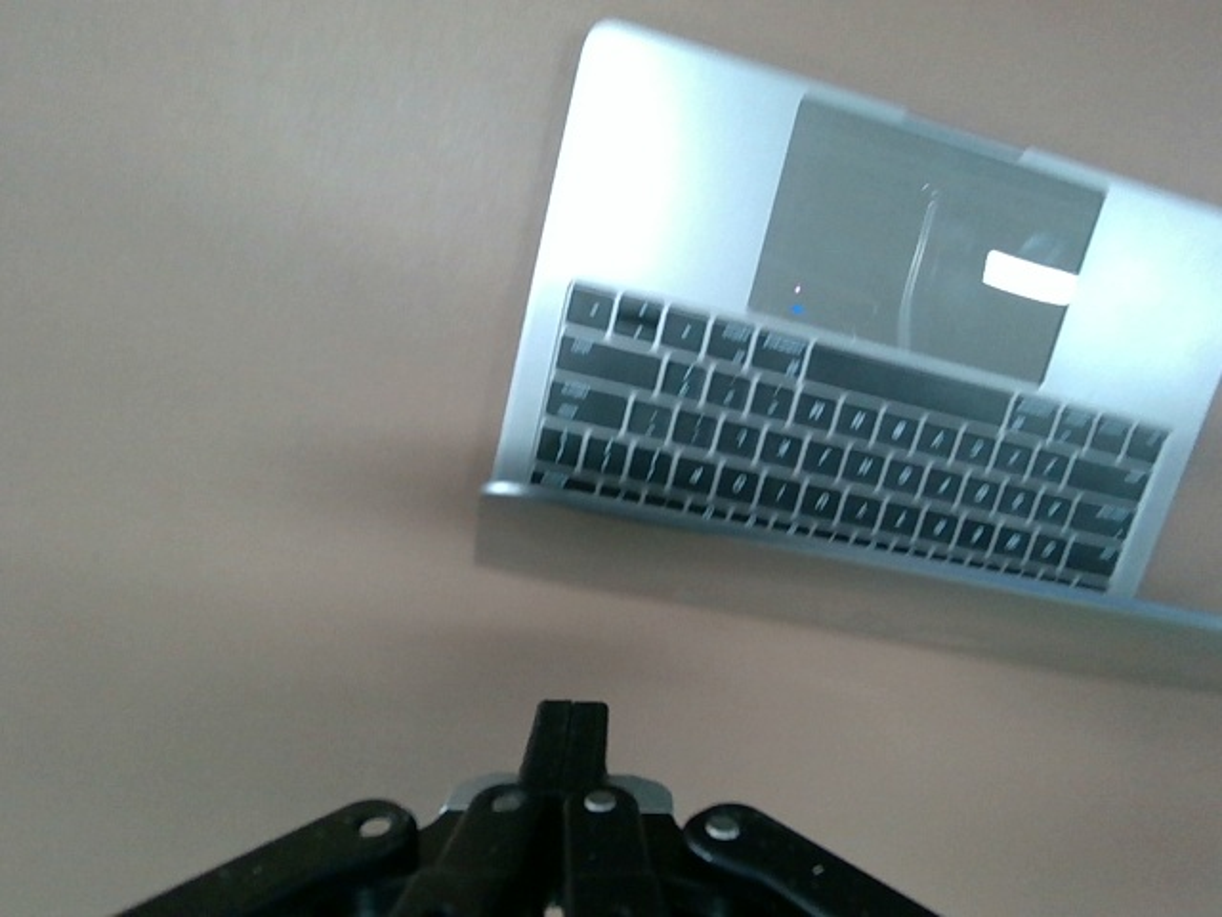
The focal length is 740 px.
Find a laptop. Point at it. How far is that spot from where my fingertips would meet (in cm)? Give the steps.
Where the fingertips would meet: at (570, 746), depth: about 16.4 cm
Laptop: at (842, 325), depth: about 30.0 cm
Ahead = object depth - fingertip depth = 30.0 - 16.4 = 13.6 cm
Right of the fingertips: about 10.2 cm
Down from the fingertips: about -12.0 cm
Total distance = sqrt(ahead^2 + right^2 + down^2) = sqrt(13.6^2 + 10.2^2 + (-12.0)^2) = 20.8 cm
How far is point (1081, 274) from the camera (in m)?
0.31
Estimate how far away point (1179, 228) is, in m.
0.31
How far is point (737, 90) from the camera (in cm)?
27.6
